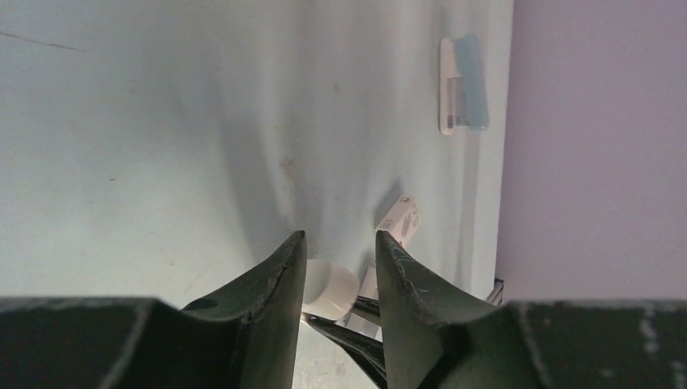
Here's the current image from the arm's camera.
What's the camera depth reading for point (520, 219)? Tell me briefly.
751 mm.
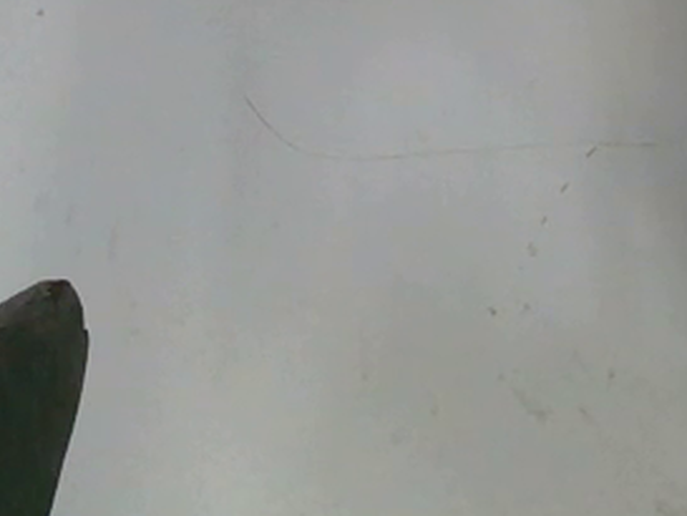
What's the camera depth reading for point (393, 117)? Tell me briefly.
425 mm.
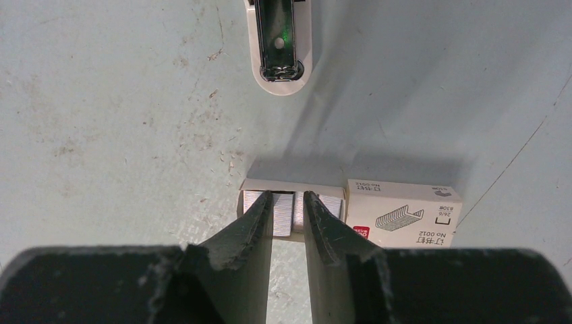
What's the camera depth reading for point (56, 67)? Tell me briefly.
146 mm.
